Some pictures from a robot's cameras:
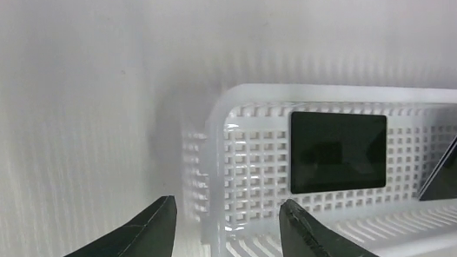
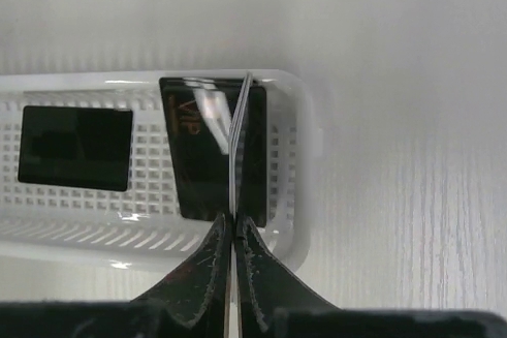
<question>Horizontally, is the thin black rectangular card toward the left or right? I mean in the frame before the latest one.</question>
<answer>Right.</answer>
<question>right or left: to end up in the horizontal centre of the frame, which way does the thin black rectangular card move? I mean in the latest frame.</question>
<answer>Right.</answer>
